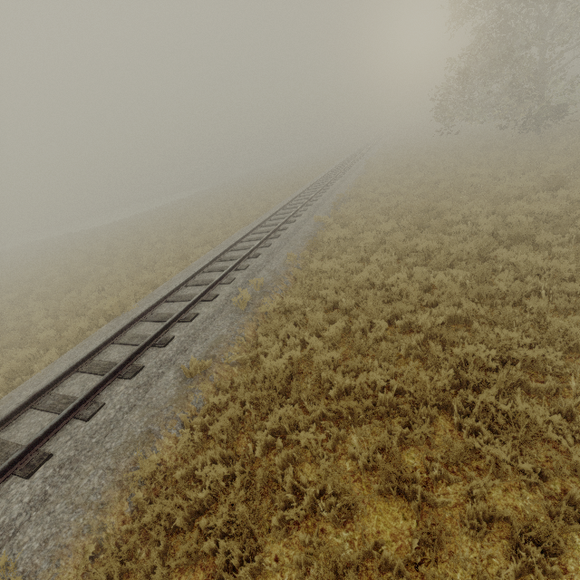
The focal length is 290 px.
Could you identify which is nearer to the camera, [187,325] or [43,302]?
[187,325]

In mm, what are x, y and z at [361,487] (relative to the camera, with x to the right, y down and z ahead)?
(1003, 2780, 4090)

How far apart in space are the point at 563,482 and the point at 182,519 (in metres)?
4.97

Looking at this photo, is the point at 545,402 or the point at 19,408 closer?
the point at 545,402

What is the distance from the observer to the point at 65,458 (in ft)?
16.3

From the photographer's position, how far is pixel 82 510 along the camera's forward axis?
423 centimetres

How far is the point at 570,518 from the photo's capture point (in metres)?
3.17

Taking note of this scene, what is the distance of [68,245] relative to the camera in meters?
31.2

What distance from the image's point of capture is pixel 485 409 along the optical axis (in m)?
4.64

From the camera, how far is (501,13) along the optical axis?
15.6 meters

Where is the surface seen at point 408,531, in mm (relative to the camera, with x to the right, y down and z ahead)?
(1443, 2947, 3539)

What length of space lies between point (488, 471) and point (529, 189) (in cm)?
1297

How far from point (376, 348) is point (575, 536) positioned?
148 inches

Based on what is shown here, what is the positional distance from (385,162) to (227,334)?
25530 mm

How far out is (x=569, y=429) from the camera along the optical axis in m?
4.00

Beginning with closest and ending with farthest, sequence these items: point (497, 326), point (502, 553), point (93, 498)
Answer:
point (502, 553)
point (93, 498)
point (497, 326)

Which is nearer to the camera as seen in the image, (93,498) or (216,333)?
(93,498)

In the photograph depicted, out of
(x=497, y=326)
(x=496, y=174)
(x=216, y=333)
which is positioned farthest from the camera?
(x=496, y=174)

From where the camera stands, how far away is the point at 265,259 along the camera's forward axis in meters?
11.4
